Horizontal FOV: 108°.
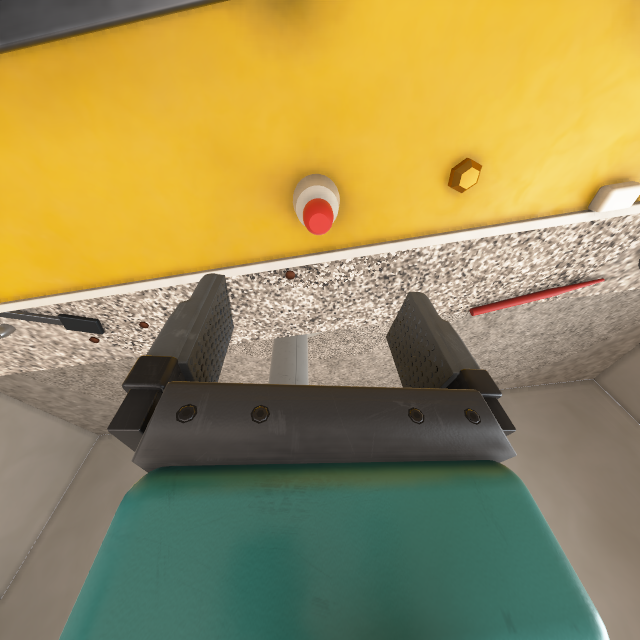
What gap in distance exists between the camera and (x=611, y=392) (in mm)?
2065

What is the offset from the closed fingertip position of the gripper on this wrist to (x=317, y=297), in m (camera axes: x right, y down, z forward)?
(-0.003, -0.035, 0.285)

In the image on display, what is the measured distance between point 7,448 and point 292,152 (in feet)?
10.456

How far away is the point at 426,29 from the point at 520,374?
2662mm

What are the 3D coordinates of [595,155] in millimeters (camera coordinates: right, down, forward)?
(290, -173, 242)

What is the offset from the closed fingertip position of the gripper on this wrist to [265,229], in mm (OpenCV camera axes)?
(-64, -104, 147)

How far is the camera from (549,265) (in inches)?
15.50

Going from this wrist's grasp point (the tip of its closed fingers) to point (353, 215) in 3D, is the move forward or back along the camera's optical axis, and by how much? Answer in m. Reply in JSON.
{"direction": "forward", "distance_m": 0.141}

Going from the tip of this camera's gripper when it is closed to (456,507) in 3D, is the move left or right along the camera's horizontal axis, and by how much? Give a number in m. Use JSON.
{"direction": "right", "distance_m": 0.031}

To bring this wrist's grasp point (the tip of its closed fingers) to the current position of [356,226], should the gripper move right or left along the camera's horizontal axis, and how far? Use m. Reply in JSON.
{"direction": "right", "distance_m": 0.046}

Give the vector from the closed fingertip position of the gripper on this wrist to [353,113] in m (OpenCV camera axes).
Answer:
(0.032, -0.182, 0.078)

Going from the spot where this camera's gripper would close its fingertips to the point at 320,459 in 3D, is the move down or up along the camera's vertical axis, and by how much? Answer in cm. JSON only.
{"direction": "down", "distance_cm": 3.9}

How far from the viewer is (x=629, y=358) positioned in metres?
1.903

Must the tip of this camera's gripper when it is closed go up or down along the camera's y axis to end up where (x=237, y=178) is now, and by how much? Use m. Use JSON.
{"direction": "up", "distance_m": 0.142}

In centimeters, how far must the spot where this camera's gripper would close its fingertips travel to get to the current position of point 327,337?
146.0

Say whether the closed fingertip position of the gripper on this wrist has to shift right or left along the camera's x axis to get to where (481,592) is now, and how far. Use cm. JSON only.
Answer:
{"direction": "right", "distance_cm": 3.1}

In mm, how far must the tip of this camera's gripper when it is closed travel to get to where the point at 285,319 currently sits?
326

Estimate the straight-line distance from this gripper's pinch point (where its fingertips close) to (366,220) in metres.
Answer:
0.194

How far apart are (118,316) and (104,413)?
2.589m

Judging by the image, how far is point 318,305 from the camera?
430 millimetres
